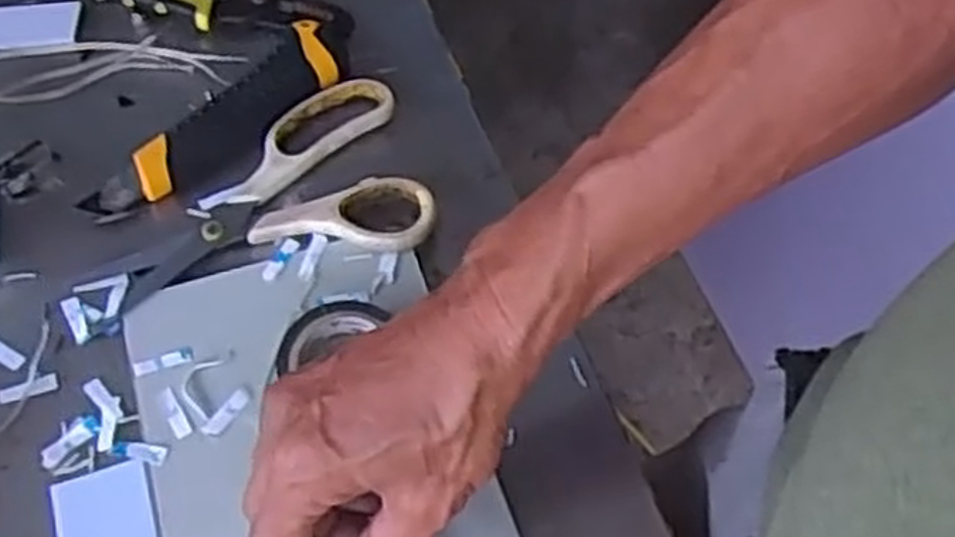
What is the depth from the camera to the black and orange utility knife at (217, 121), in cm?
56.7
